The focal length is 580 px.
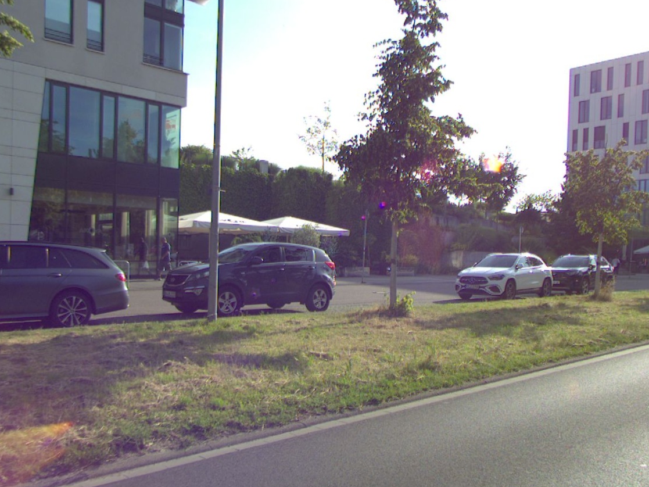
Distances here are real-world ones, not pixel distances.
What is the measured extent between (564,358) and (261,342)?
4.55 meters

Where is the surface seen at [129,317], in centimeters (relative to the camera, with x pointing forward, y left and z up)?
(1165, 402, -146)

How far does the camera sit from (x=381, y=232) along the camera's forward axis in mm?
41652

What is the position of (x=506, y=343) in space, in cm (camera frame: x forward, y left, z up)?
(930, -288, -152)

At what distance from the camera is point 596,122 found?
75126 mm

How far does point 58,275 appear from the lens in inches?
377

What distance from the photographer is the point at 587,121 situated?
75.9 metres

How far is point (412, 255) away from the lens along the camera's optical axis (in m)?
34.7

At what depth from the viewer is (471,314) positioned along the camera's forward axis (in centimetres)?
1344

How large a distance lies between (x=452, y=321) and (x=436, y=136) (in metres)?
3.74

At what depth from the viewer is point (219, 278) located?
11.9 meters

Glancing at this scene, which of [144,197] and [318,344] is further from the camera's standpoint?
[144,197]

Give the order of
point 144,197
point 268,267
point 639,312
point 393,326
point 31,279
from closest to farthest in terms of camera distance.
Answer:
point 31,279, point 393,326, point 268,267, point 639,312, point 144,197

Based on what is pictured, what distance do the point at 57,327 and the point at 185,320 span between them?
2.16 m

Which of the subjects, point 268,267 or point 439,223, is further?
point 439,223

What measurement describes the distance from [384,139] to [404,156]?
1.80ft

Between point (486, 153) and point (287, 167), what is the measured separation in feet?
88.5

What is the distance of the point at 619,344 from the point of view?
33.8ft

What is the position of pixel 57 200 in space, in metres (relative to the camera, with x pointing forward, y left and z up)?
(20.87, 9.90, 1.52)

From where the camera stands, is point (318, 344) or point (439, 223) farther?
point (439, 223)

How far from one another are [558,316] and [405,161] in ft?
17.1

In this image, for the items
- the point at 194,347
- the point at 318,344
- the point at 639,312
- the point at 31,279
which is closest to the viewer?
the point at 194,347

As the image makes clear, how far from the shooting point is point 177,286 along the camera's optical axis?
11.9 m
